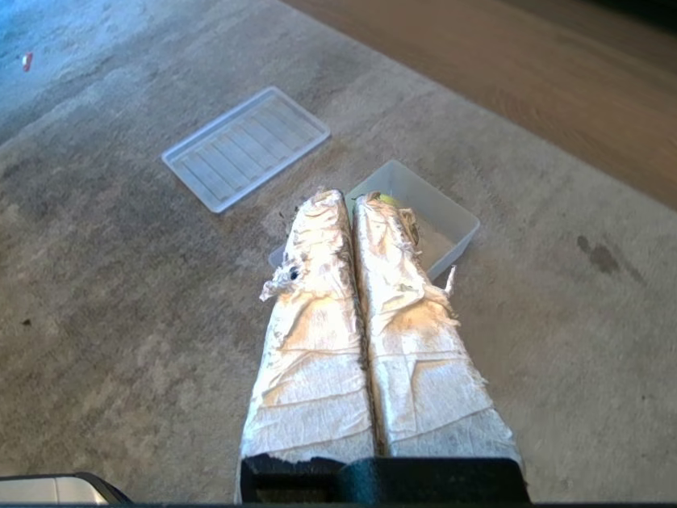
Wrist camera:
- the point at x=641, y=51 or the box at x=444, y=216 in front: The box at x=444, y=216
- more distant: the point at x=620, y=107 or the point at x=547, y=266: The point at x=620, y=107
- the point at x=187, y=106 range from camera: 1.036m
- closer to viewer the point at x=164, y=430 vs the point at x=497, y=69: The point at x=164, y=430
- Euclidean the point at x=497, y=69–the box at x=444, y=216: 0.431m
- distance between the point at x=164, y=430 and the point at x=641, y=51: 1.156m
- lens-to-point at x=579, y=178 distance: 0.912m
